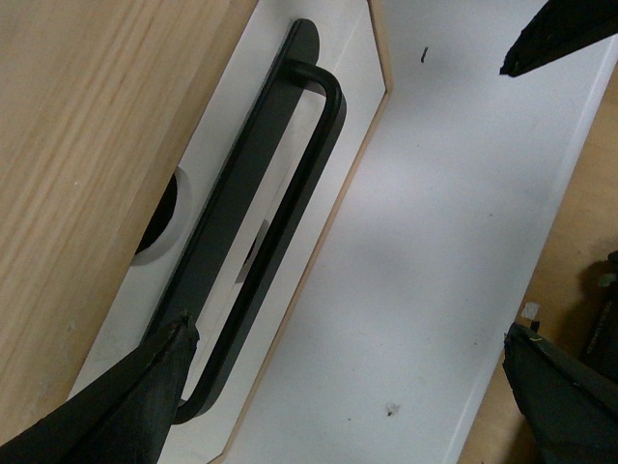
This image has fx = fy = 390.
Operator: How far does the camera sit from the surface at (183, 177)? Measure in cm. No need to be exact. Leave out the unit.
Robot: 14
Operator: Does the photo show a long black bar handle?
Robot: yes
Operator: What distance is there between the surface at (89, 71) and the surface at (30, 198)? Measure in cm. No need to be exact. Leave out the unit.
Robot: 5
